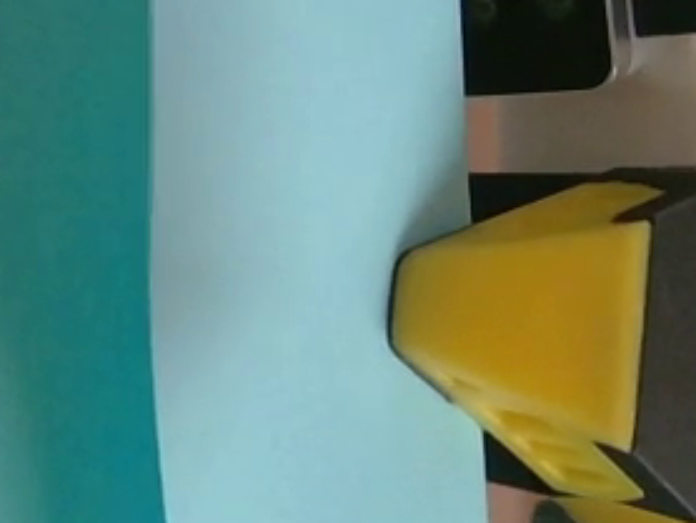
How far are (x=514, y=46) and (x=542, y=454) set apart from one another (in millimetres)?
97

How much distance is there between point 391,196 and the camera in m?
0.149

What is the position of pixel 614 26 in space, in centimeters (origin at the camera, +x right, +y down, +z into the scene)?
(5.6, -5.0, 21.7)

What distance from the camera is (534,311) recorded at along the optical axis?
154 mm

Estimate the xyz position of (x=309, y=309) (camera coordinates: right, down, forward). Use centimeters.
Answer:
(-0.6, 0.6, 13.5)

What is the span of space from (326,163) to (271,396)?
3.2 cm

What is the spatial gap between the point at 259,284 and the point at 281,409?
0.018 m

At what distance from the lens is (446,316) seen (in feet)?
0.500

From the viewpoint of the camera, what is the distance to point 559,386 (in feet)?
0.507

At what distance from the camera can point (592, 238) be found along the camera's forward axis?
0.510 ft

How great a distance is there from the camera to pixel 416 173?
15.3cm

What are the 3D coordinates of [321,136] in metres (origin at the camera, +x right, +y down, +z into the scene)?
(-0.004, -0.017, 0.133)

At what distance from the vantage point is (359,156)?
5.54 inches

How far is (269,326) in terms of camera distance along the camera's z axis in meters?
0.128

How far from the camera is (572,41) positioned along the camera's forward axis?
0.725 ft
